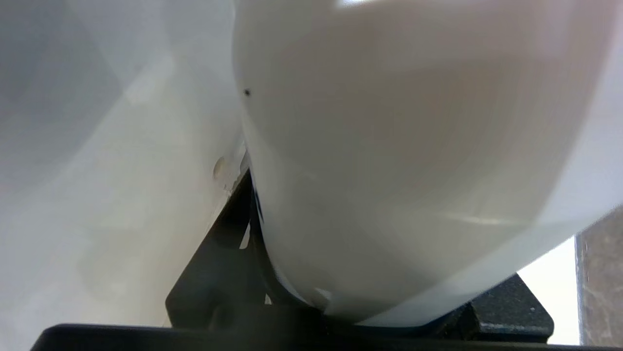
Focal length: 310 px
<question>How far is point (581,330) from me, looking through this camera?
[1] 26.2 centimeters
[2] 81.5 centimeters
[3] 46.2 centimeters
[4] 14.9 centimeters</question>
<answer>1</answer>
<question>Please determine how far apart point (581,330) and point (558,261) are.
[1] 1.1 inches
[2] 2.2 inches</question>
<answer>2</answer>
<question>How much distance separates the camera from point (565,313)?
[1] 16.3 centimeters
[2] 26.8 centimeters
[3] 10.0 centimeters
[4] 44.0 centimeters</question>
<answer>2</answer>
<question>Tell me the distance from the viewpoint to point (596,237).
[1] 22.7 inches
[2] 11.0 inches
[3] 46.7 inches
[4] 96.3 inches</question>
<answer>2</answer>
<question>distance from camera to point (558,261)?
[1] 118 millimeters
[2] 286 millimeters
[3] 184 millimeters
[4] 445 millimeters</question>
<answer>2</answer>
